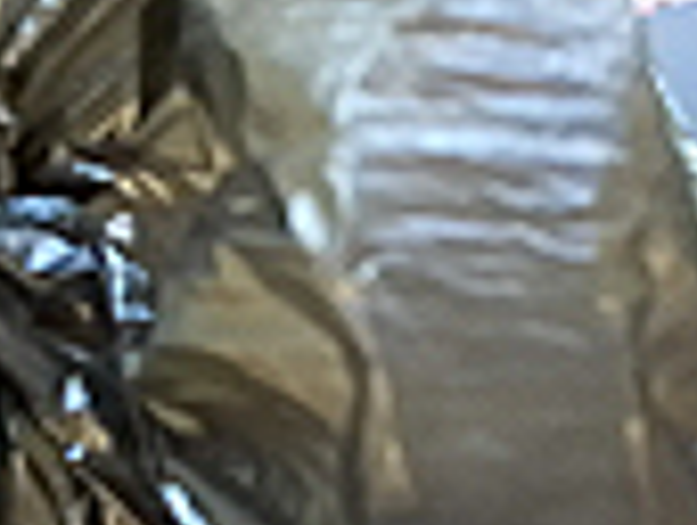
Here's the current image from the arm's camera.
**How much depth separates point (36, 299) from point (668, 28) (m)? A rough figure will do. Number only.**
0.38

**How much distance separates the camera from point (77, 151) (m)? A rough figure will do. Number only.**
0.15

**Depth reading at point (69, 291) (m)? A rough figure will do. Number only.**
0.15

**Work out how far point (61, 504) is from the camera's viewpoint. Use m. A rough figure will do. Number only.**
0.15

